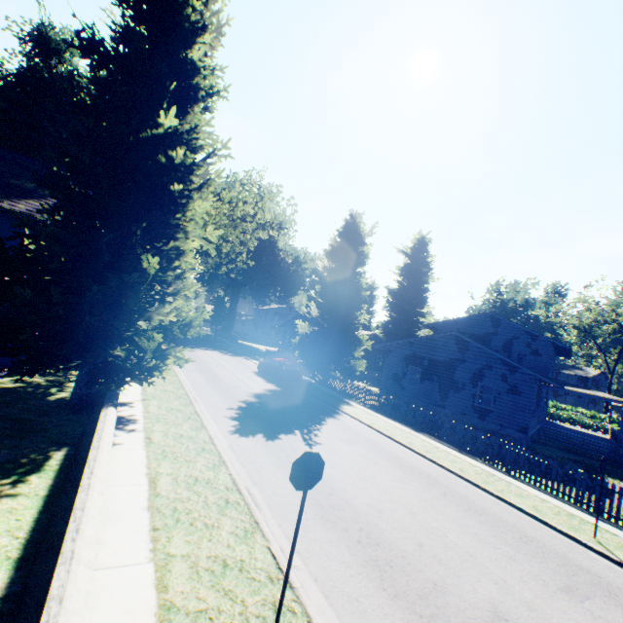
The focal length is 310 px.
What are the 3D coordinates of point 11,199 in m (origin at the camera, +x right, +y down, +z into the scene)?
(-16.30, -6.10, 16.91)

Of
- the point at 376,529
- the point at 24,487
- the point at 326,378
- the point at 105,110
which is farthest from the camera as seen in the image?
the point at 326,378

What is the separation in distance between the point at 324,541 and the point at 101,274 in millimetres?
9671

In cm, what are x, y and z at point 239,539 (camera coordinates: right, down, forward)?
(-129, 411, 561)

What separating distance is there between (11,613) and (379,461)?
10128 millimetres

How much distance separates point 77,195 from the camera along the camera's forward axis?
400 inches

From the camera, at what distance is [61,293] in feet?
29.1

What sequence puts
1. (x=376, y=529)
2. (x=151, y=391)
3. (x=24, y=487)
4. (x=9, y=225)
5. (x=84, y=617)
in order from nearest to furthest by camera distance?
(x=84, y=617)
(x=24, y=487)
(x=376, y=529)
(x=151, y=391)
(x=9, y=225)

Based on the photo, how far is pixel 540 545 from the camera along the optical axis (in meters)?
8.09

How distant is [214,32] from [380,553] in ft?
56.1

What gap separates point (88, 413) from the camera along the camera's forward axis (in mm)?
9875

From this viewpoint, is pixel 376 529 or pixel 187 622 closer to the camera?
pixel 187 622

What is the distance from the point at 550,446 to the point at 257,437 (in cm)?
2361

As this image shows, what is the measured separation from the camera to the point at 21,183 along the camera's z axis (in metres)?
18.3

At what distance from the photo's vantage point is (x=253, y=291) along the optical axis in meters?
61.6

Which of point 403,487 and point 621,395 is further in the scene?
point 621,395

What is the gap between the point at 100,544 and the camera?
4.82m

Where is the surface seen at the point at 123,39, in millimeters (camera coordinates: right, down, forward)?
(-6590, -9519, 10898)

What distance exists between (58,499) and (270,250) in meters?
50.4

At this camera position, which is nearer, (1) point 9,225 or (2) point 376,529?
(2) point 376,529

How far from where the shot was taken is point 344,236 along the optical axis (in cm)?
2797

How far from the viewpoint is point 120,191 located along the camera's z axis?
33.4 feet

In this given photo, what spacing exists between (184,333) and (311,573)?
923 centimetres
